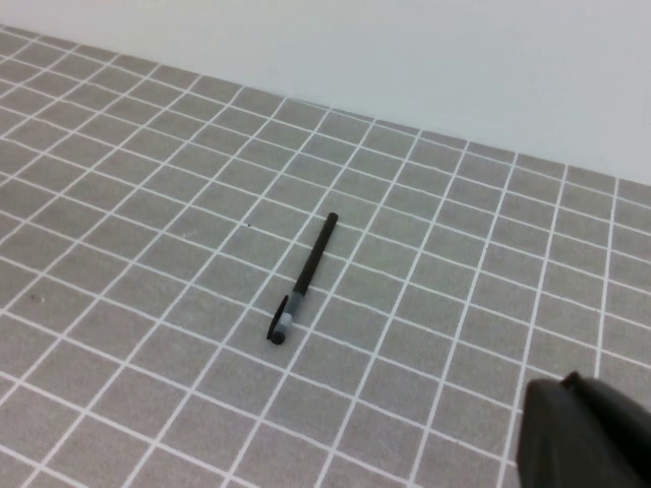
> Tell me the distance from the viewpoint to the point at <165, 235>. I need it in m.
0.487 m, roughly.
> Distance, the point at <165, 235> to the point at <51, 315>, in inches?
Straight line: 4.1 in.
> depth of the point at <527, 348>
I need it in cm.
Around 43.9 cm.
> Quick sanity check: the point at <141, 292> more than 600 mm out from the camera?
no
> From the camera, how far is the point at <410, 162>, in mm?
I'd estimate 586 mm.
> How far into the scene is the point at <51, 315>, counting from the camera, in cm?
It's roughly 42.1 cm from the lens.
